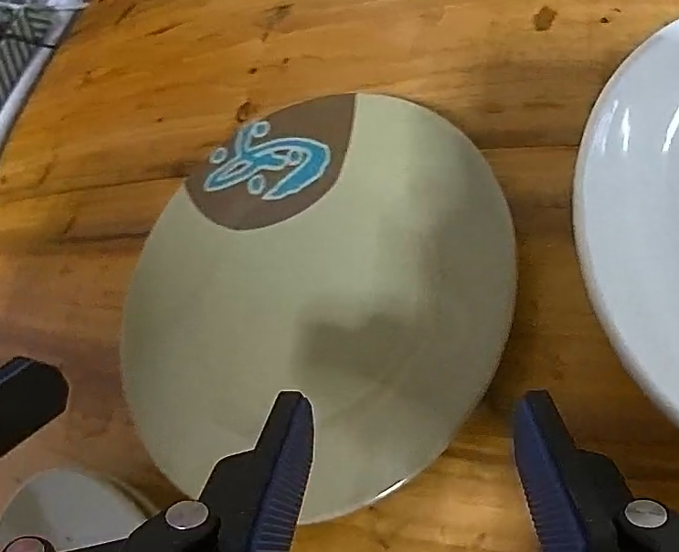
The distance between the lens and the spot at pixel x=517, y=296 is 163mm.
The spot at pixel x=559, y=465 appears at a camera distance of 87mm.
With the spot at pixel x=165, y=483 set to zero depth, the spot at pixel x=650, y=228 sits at -100mm.
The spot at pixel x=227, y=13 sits 305mm from the camera.
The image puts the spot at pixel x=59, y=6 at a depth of 500mm.
